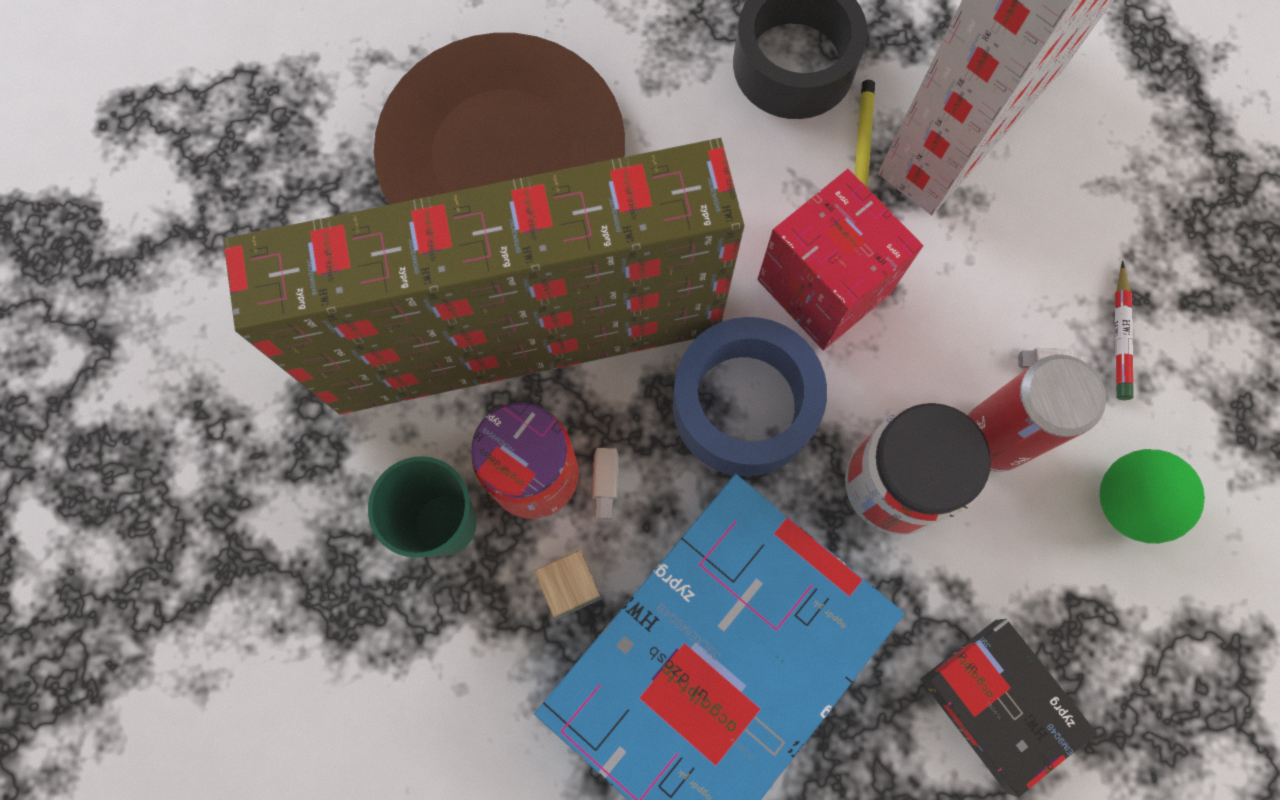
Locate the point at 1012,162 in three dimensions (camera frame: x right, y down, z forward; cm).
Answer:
(30.0, -19.1, 82.3)

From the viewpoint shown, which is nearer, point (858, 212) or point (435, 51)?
point (858, 212)

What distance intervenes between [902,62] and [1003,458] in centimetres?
34.6

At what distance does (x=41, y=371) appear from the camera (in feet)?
2.567

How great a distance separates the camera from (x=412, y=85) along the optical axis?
822mm

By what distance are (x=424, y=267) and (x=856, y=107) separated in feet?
1.394

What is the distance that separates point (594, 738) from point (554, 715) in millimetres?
30

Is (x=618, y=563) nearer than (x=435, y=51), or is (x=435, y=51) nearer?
(x=618, y=563)

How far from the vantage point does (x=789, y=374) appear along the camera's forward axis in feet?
2.503

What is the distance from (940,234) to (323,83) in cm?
51.6

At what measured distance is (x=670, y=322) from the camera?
733 mm

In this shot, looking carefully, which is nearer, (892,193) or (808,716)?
(808,716)

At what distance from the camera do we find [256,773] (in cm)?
71.1

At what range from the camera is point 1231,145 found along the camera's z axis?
826mm

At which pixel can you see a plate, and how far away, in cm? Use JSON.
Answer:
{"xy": [493, 117], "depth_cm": 82.9}

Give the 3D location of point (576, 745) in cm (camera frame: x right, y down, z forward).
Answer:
(-4.1, 22.4, 66.2)

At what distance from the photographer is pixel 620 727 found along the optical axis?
0.664 m

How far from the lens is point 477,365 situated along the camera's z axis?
731mm

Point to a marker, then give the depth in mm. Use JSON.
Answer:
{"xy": [1124, 338], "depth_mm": 775}
